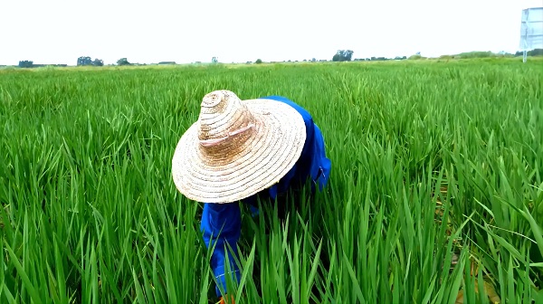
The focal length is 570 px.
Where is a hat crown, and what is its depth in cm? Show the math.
Position in the image: (223, 118)
Edges: (212, 91), (238, 145)
Span in the image = √((238 − 212)² + (145 − 91)²) = 60 px
Physical span ≈ 18.2 cm
Depth = focal length × physical span / span in the image = 570 × 18.2 / 60 = 172.9 cm
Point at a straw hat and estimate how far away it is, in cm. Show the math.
Position in the image: (236, 147)
Edges: (173, 178), (301, 117)
Span in the image = √((301 − 173)² + (178 − 117)²) = 142 px
Physical span ≈ 43.8 cm
Depth = focal length × physical span / span in the image = 570 × 43.8 / 142 = 175.8 cm
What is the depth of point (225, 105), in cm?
176.1
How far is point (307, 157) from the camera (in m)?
2.200
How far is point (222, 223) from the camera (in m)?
1.881
